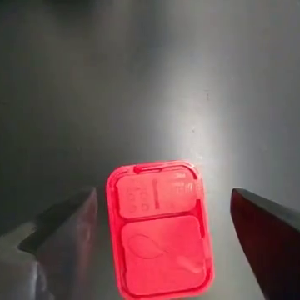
What's the z-distance of the smoked paprika tin at (160, 226) from the camera (inches)? Return JSON. Answer: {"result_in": 4.9}
How much should the claw move across and up or down to aim at the smoked paprika tin at (160, 226) (inches)? Return JSON. Use signs: + is left and up. Answer: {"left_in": 0.0, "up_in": -0.8}
